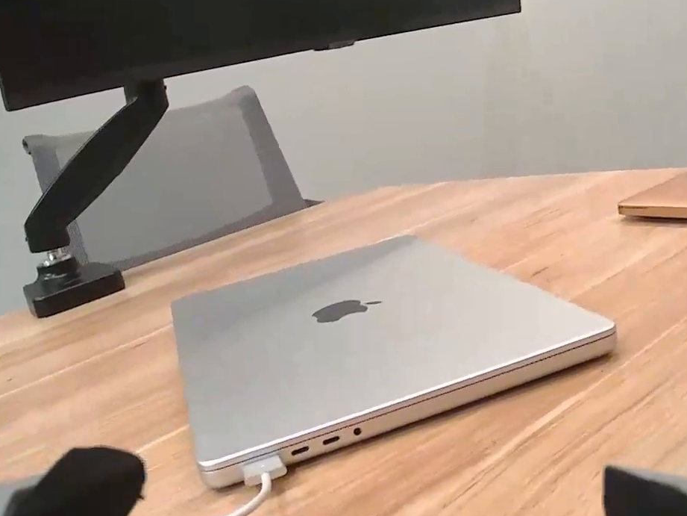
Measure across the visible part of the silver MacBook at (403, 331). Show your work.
Actual span ≈ 21.7 cm
Opposite edges: (186, 397), (539, 290)
Span in the image = √((539 − 186)² + (397 − 290)²) = 369 px
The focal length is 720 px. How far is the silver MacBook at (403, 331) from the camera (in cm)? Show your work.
Distance from the camera = focal length × actual span ÷ span in the image = 720 × 21.7 ÷ 369 = 42.3 cm
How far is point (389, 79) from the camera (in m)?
2.653
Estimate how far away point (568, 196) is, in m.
0.756
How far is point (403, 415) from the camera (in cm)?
34.0
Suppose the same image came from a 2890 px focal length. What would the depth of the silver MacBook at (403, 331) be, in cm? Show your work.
Distance from the camera = focal length × actual span ÷ span in the image = 2890 × 21.7 ÷ 369 = 170.0 cm
